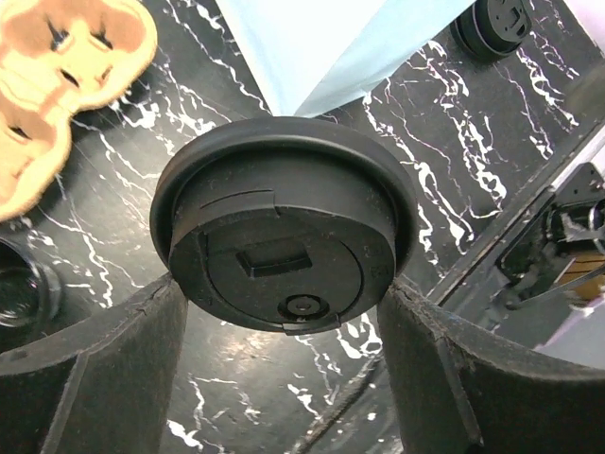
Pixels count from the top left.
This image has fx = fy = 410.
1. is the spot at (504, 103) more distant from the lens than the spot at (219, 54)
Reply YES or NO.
YES
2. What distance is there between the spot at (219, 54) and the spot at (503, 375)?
~39.9 cm
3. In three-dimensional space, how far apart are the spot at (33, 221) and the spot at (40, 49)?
~14.4 cm
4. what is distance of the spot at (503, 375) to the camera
~6.3 cm
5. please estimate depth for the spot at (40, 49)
~33.1 cm
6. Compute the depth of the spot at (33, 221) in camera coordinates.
~32.9 cm
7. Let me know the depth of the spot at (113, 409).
~8.3 cm
